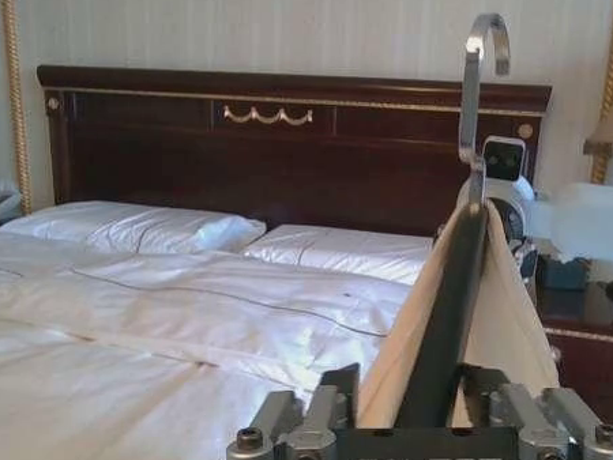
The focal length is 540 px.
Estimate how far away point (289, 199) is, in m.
2.01
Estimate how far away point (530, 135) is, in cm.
176.1
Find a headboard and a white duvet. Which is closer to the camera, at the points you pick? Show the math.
Headboard: pixel (354, 153), depth: about 191.5 cm
White duvet: pixel (105, 374), depth: about 87.8 cm
Compare the depths: 87.8 < 191.5
Answer: white duvet
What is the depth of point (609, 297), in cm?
159.8
